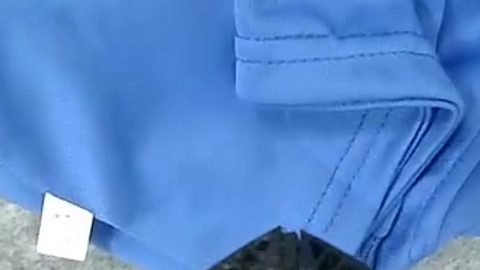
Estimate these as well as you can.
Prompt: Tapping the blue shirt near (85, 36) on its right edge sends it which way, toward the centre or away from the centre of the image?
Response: away from the centre

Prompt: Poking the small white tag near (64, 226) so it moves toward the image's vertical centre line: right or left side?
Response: left

